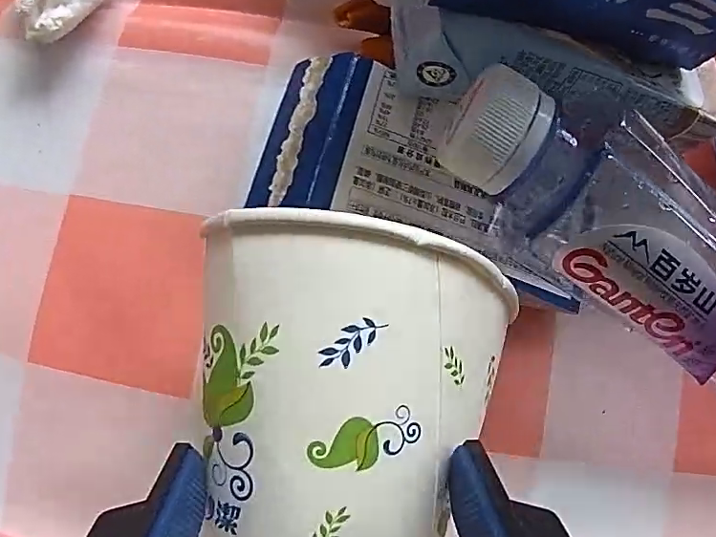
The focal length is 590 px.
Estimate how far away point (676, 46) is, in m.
0.146
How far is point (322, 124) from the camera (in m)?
0.168
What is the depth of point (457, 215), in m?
0.166
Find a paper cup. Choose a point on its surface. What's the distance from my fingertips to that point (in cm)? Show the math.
Where the fingertips would meet: at (327, 466), depth ≈ 13.1 cm
Paper cup: at (353, 338), depth ≈ 11.1 cm
Forward = object depth − fingertip depth = 11.1 − 13.1 = -2.0 cm
Right of the fingertips ≈ 0.5 cm
Down from the fingertips ≈ -3.0 cm
Distance = √(forward² + right² + down²) = √((-2.0)² + 0.5² + (-3.0)²) = 3.6 cm
